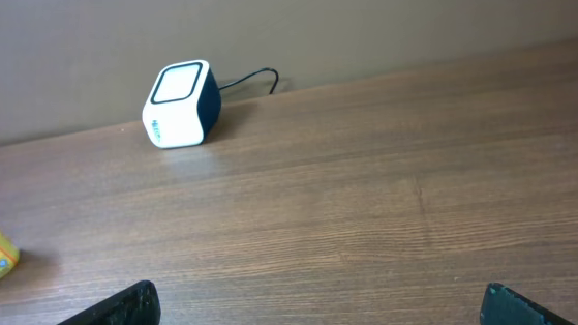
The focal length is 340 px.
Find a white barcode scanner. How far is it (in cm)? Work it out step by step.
Pixel: (182, 107)
Opposite edges: (143, 109), (220, 99)
Apparent size = √((220 − 143)² + (109 − 99)²) = 78 px
Physical size ≈ 11.2 cm
Depth = focal length × physical size / apparent size = 340 × 11.2 / 78 = 48.8 cm
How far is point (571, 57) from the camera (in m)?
0.480
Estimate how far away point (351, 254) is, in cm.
28.1
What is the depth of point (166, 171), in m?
0.453
